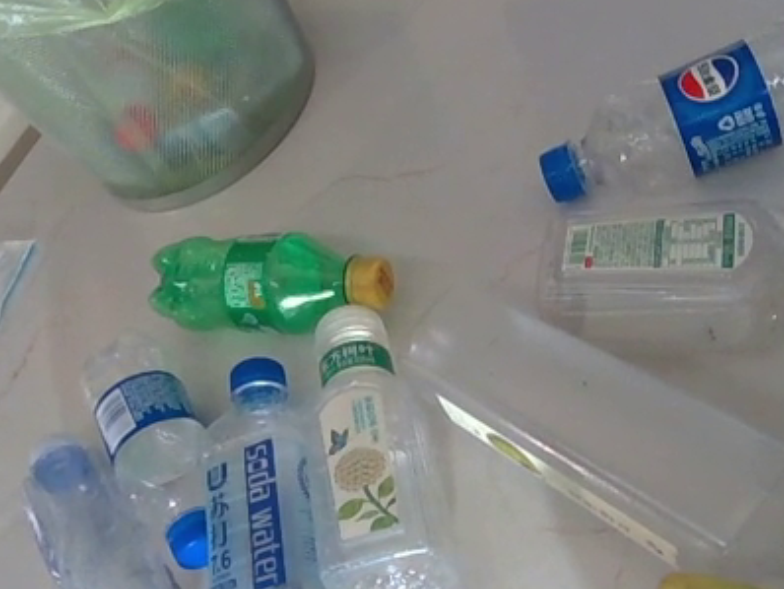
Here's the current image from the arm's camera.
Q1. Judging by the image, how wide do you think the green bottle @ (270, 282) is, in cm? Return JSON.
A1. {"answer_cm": 5.5}

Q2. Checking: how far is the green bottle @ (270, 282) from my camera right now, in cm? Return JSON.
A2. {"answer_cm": 44.5}

